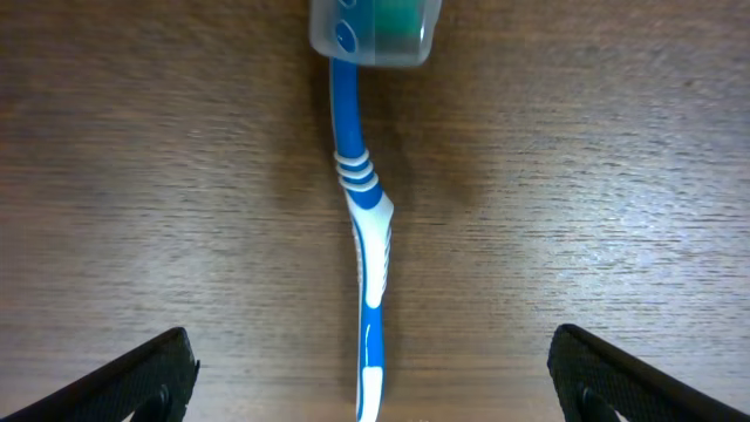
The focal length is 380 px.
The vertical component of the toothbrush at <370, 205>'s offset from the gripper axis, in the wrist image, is 0.031 m up.
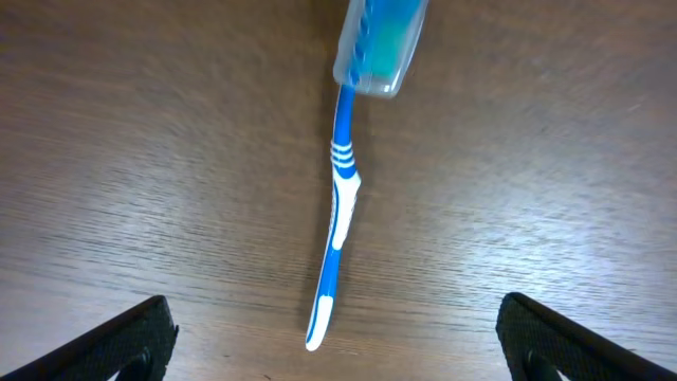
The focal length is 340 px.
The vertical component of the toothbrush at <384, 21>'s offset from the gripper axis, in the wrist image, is 0.073 m up.
